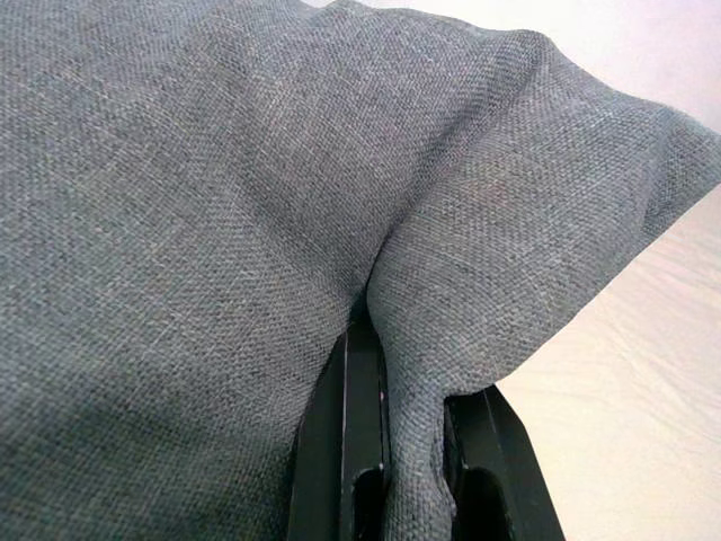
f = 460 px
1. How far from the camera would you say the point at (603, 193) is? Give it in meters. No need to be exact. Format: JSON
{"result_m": 0.08}
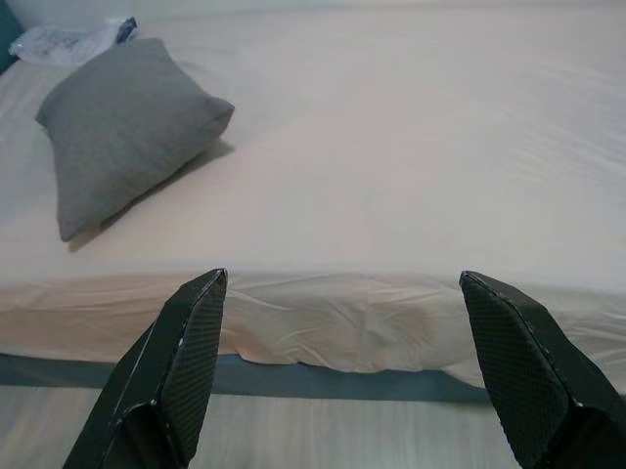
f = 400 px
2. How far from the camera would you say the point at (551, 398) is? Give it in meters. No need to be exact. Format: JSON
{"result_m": 0.07}
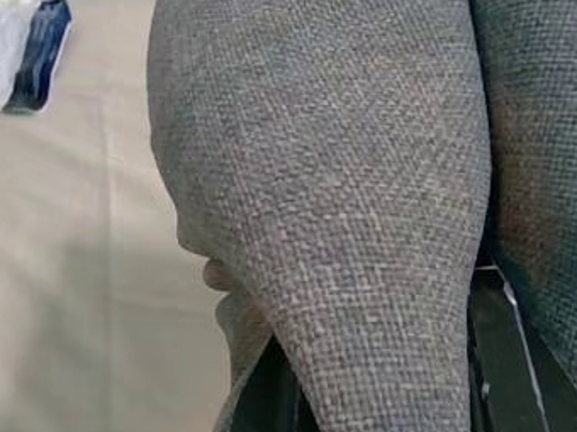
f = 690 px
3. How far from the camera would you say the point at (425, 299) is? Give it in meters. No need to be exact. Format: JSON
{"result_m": 0.07}
